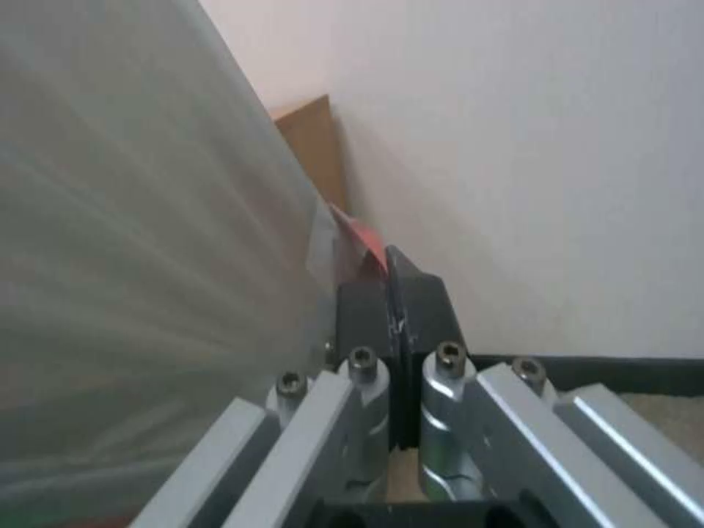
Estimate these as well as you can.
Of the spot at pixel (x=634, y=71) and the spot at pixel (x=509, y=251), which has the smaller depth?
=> the spot at pixel (x=634, y=71)
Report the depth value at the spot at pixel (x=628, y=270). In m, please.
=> about 0.527 m
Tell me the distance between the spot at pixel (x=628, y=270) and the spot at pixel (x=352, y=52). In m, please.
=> about 0.487 m
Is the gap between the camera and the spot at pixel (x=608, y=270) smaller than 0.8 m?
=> yes
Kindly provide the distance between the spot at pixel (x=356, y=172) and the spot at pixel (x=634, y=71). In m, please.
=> about 0.395 m
